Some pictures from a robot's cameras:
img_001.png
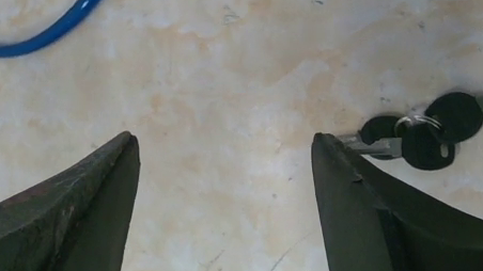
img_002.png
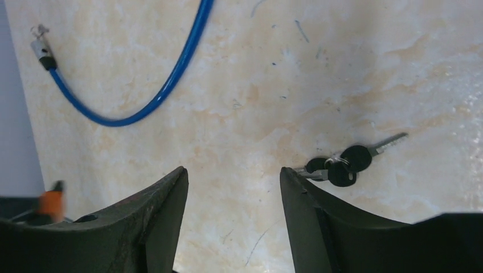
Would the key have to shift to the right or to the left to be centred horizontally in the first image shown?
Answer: left
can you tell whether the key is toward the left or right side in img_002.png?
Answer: right
